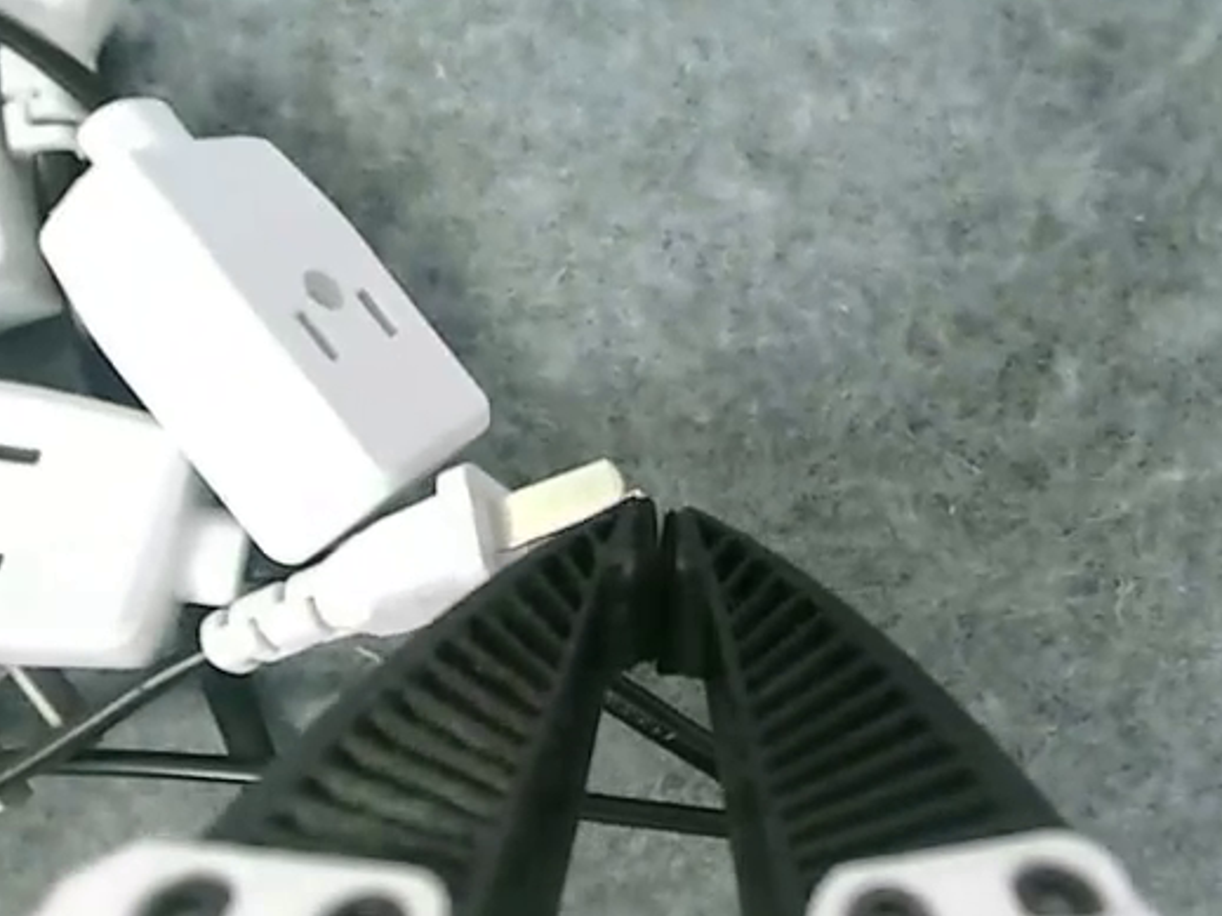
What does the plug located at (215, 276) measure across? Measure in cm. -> 3.2 centimetres
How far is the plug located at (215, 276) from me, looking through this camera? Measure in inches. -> 4.7 inches
